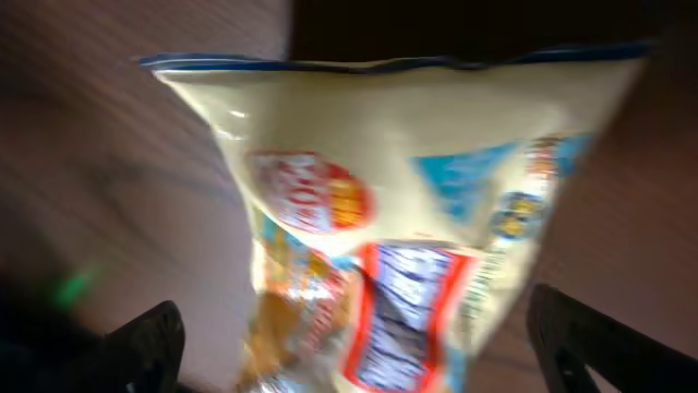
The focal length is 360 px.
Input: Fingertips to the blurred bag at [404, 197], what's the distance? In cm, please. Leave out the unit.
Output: 5.2
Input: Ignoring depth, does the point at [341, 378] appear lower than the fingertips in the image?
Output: yes
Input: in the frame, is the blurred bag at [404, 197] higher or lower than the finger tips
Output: higher
